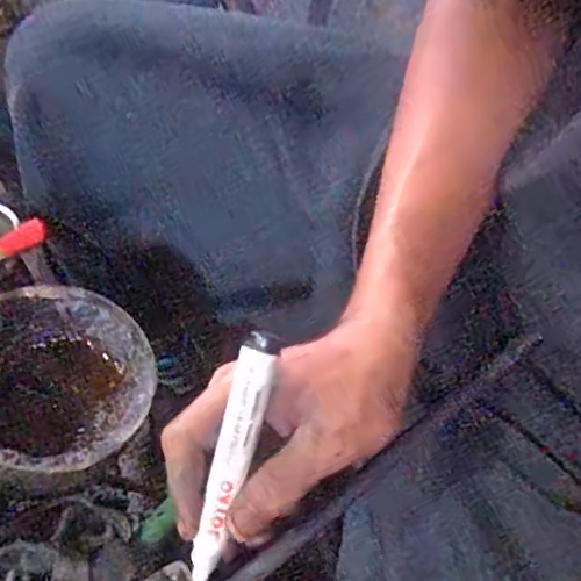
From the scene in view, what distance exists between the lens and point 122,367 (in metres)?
0.398

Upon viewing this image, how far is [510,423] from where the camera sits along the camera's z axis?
370mm

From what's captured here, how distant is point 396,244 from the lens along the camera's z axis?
0.349 meters

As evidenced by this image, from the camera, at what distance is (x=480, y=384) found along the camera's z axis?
383mm

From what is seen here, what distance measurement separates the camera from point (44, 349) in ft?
1.283

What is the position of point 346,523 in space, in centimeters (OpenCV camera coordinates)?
(3.3, 13.9, 38.0)

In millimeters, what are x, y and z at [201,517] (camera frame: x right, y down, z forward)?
(-40, 103, 282)

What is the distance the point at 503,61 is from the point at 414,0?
0.553 metres

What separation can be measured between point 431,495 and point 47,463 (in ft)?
0.718

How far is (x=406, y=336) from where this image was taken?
32.4cm

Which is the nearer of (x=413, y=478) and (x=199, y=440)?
(x=199, y=440)

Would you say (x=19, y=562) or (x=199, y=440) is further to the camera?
(x=19, y=562)

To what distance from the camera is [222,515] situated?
281mm

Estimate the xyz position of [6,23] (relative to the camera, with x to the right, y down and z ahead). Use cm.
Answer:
(-43.6, -40.4, 99.7)

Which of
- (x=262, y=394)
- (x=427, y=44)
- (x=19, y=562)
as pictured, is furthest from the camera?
(x=427, y=44)

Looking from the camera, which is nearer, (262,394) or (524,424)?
(262,394)

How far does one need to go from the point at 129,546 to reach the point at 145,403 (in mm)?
84

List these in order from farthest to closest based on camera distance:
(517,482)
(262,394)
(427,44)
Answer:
(427,44) → (517,482) → (262,394)

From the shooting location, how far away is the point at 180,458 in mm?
283

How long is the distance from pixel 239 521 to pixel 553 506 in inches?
6.90

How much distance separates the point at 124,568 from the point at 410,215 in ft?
0.817

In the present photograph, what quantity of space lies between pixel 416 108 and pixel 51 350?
0.257 m

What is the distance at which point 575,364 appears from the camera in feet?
1.207
